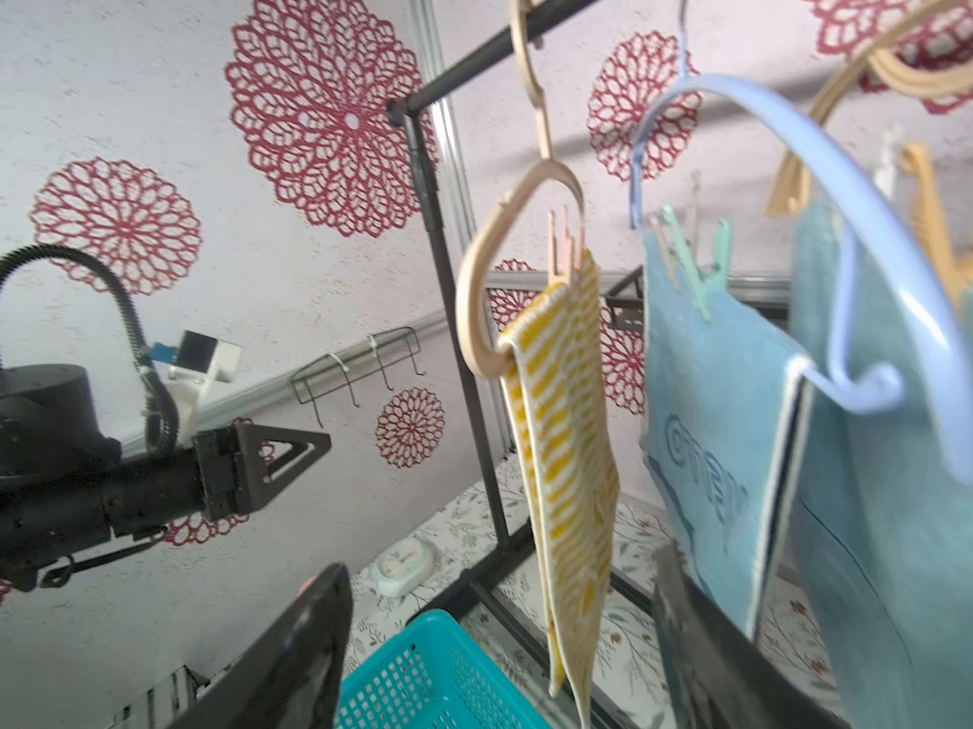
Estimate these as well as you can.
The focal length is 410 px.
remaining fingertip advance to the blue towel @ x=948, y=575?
5.7 cm or so.
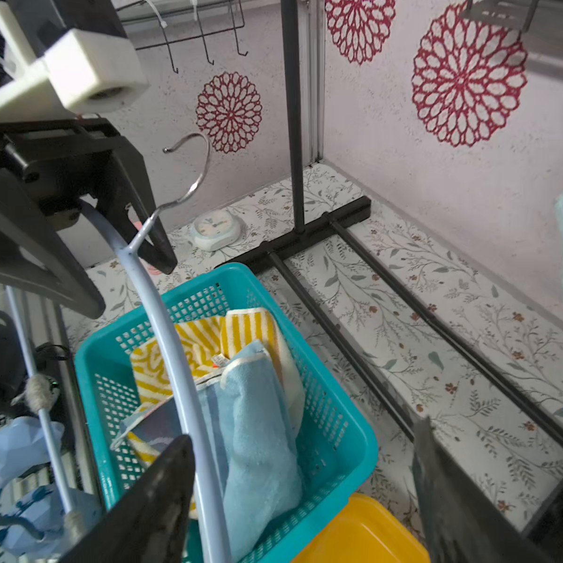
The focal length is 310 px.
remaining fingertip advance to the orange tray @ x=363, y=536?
14.3 cm or so.
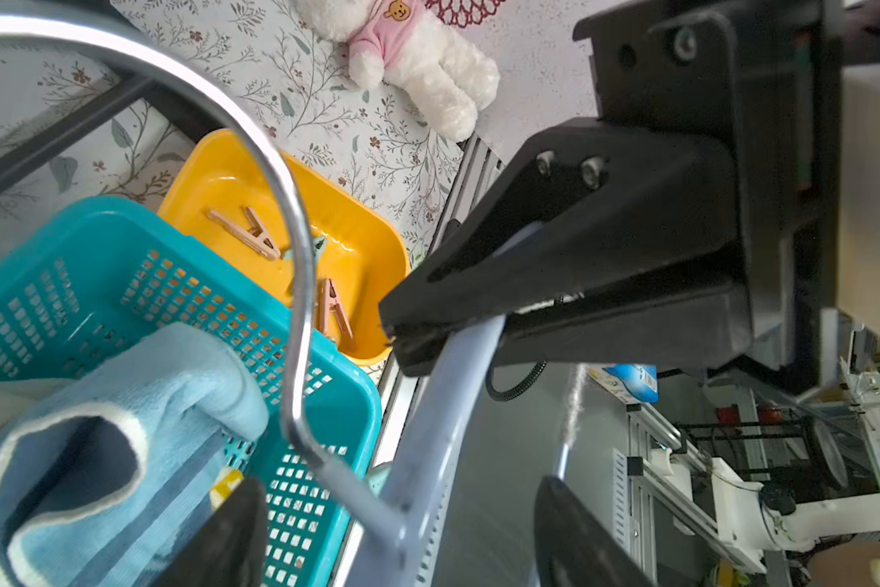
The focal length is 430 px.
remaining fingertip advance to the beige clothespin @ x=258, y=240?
32.9 cm or so.
